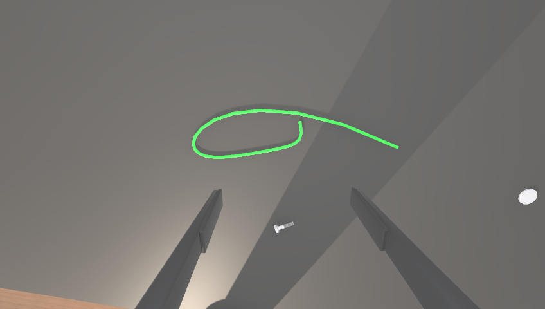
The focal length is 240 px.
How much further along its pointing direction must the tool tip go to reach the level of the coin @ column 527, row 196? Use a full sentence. The approach depth from the fingertips to the coin @ column 527, row 196 is about 4.7 inches.
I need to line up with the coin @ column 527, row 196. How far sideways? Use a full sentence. With respect to the gripper tips, the lateral displacement of the coin @ column 527, row 196 is 11.5 inches right.
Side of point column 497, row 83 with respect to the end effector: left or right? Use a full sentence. Compared with the jaws, point column 497, row 83 is off to the right.
